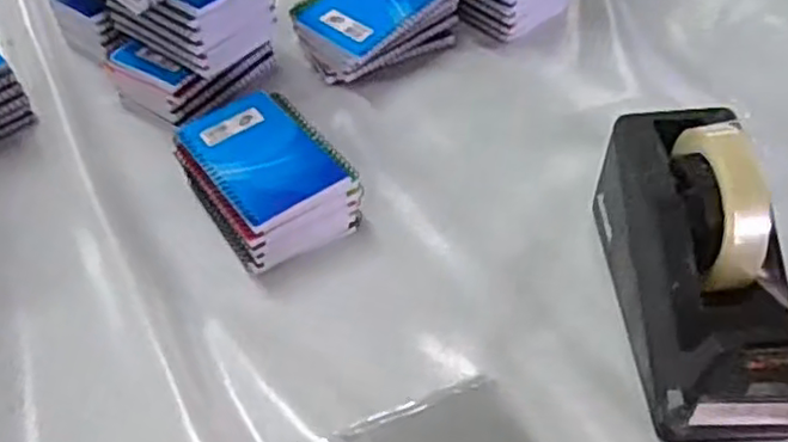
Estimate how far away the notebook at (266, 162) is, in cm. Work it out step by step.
Edges: (177, 131), (356, 178)
Actual size ≈ 14.2 cm
Apparent size = √((356 − 177)² + (178 − 131)²) = 185 px
Focal length ≈ 740 px
Depth = focal length × actual size ÷ apparent size = 740 × 14.2 ÷ 185 = 56.8 cm
